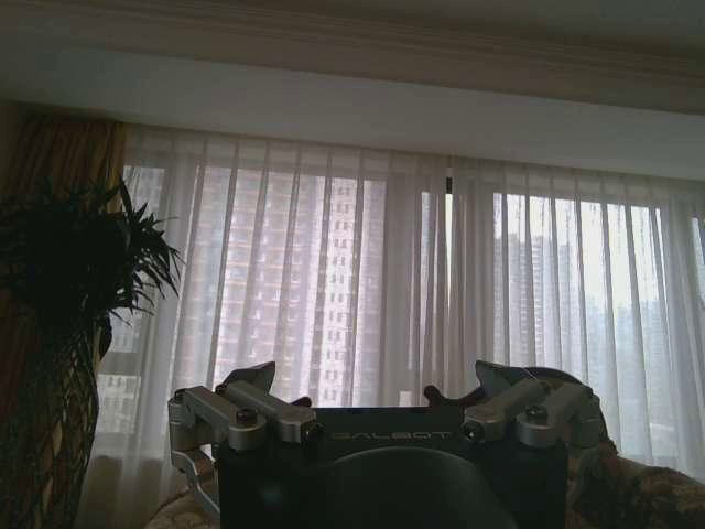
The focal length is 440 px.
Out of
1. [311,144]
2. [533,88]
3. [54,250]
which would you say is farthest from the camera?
[311,144]

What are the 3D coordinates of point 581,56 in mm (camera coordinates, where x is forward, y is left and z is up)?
(1859, -974, 912)

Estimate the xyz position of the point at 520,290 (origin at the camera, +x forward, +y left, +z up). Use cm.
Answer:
(259.8, -99.1, -13.1)

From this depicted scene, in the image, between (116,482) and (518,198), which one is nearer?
(116,482)

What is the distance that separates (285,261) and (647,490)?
1.89m

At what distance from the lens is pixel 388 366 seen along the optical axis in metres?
2.42

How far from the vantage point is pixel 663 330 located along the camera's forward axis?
2.62 metres

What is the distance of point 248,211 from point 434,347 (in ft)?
4.34

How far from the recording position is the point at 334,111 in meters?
2.11

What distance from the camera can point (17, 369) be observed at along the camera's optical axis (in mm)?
2057

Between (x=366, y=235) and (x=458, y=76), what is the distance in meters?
1.02

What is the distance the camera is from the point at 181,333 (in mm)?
2343

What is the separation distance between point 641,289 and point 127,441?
3.08 m

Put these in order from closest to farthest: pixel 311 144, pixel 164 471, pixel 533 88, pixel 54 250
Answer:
1. pixel 54 250
2. pixel 533 88
3. pixel 164 471
4. pixel 311 144

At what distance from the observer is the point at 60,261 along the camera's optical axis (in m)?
1.58

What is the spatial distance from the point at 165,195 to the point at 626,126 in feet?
7.96

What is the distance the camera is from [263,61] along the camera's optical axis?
1751mm

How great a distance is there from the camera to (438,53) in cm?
181.6

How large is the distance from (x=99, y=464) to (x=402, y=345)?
1.71m

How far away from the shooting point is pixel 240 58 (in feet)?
5.72

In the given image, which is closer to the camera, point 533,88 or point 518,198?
point 533,88

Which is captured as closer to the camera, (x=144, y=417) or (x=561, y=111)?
(x=561, y=111)

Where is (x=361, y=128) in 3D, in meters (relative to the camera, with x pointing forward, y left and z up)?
(2.271, -0.035, 0.733)
